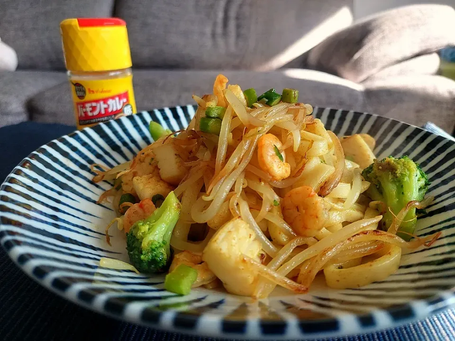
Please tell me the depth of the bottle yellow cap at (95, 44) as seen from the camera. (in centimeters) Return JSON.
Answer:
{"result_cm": 32.8}
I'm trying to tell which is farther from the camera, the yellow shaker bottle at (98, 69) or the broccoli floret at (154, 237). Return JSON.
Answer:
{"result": "yellow shaker bottle"}
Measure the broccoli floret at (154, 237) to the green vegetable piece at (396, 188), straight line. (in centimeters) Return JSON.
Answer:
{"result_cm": 12.5}
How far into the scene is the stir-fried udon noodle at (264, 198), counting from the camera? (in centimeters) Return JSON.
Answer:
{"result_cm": 25.2}
